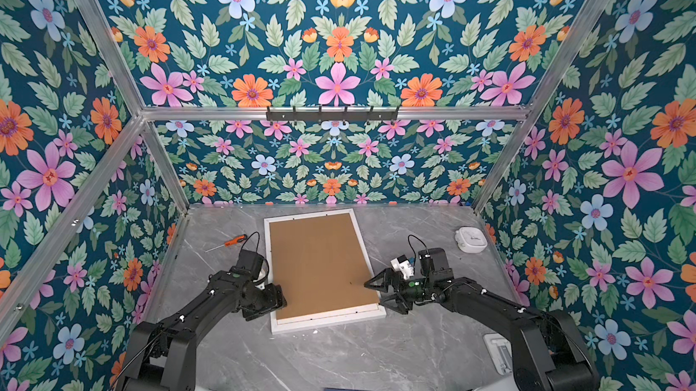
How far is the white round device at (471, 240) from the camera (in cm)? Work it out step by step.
Actual span ≈ 11.7 cm
Edges: (455, 240), (487, 240)
Span in pixels = 487 - 455 = 32 px
Focal length ≈ 310 px
Depth = focal length · actual span / span in pixels = 310 · 11.7 / 32 = 113.3 cm
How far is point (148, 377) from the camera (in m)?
0.45
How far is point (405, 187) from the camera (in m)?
1.20
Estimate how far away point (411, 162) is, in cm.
111.5
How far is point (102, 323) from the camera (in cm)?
81.7
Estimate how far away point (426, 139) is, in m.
1.04
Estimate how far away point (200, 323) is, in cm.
51.0
